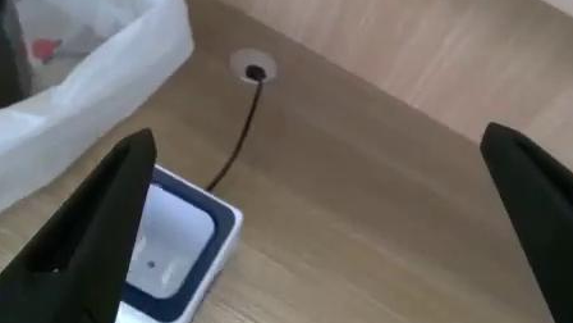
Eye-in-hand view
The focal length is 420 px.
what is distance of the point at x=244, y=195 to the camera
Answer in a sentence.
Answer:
The z-distance from the camera to the point at x=244, y=195 is 39.7 cm.
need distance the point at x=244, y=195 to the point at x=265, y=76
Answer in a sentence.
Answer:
From the point at x=244, y=195 to the point at x=265, y=76 it is 16.5 cm.
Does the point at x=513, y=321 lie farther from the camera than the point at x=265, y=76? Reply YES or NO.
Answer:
NO
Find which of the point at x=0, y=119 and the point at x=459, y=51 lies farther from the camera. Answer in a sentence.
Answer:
Between the point at x=0, y=119 and the point at x=459, y=51, the one lying at greater depth is the point at x=459, y=51.
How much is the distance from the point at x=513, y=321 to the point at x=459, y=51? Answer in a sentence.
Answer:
The actual distance between the point at x=513, y=321 and the point at x=459, y=51 is close to 28.6 cm.
